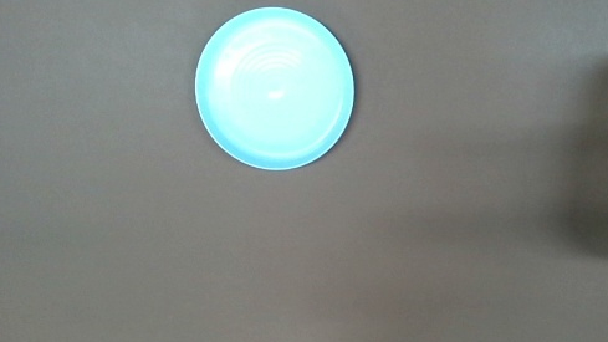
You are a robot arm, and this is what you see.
Find the true width of the blue plate. -> 18.8 centimetres
